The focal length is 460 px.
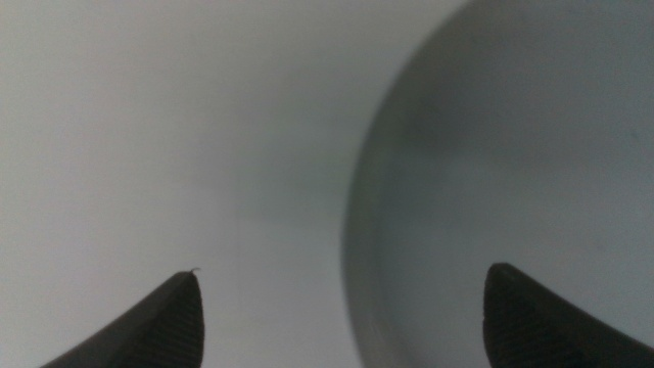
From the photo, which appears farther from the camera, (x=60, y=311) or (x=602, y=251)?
(x=602, y=251)

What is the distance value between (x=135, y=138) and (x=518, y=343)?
130mm

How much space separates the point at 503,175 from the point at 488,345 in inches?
3.12

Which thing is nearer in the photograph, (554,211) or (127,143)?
(127,143)

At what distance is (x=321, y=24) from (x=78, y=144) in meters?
0.091

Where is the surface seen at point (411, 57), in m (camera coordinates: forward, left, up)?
(0.167, -0.031, 0.046)

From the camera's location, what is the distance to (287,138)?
0.538 feet

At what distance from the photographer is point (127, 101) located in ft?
0.510

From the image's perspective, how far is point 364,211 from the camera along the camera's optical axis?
0.169m

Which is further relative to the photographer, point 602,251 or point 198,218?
point 602,251

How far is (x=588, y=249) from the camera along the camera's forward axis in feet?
0.602

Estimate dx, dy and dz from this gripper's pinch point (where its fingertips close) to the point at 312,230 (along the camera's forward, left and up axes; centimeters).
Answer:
(4.7, 0.9, 1.4)

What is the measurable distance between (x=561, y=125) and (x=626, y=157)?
0.031 metres

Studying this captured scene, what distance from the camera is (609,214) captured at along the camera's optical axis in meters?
0.184

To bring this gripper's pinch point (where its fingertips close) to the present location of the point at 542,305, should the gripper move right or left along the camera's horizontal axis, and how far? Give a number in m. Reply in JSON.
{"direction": "right", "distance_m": 0.039}

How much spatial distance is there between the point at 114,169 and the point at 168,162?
0.057 feet

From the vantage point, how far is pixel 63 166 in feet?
0.504

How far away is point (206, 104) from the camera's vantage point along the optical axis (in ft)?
0.523

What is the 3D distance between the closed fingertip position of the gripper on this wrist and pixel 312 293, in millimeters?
50

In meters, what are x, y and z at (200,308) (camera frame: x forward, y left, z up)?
(0.119, 0.032, -0.032)

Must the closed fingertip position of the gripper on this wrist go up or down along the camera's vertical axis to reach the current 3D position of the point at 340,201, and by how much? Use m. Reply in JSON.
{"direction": "up", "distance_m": 0.025}

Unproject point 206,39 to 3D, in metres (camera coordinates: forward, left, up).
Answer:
(0.157, 0.040, 0.049)

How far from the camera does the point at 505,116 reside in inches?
6.91

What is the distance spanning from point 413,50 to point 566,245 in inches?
3.81

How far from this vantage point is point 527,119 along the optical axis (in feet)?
0.581
